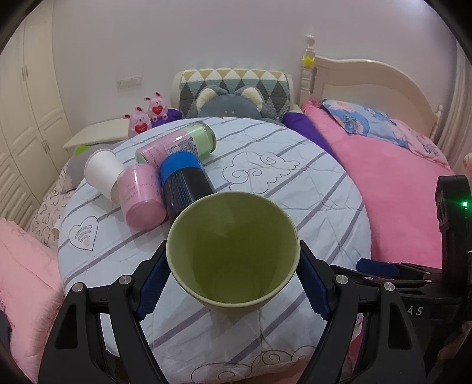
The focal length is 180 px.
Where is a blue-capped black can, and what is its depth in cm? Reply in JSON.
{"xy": [185, 183], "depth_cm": 20.0}
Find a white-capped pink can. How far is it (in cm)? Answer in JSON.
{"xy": [143, 207], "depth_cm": 19.3}
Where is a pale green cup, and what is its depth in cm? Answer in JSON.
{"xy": [233, 247], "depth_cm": 15.1}
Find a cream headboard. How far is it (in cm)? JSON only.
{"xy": [348, 84], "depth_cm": 92.9}
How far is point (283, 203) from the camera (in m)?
0.254
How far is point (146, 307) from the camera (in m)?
0.066
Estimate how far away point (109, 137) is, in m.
1.016
